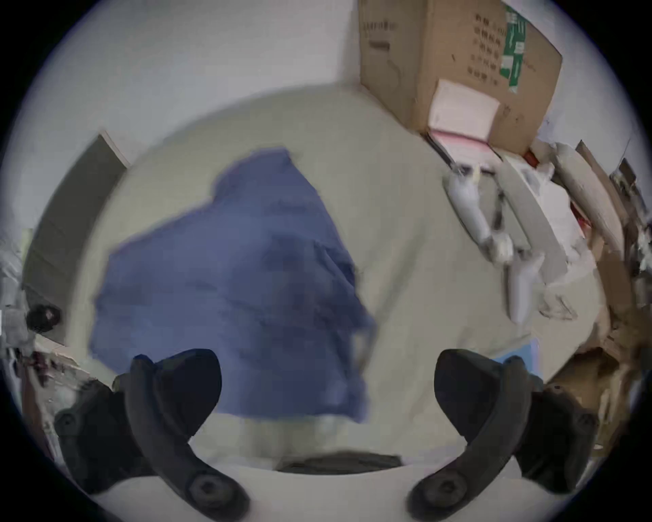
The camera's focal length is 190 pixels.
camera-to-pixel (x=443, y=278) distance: 9.0 in.
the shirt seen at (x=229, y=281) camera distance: 9.8 in.
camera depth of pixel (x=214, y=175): 14.7 in.
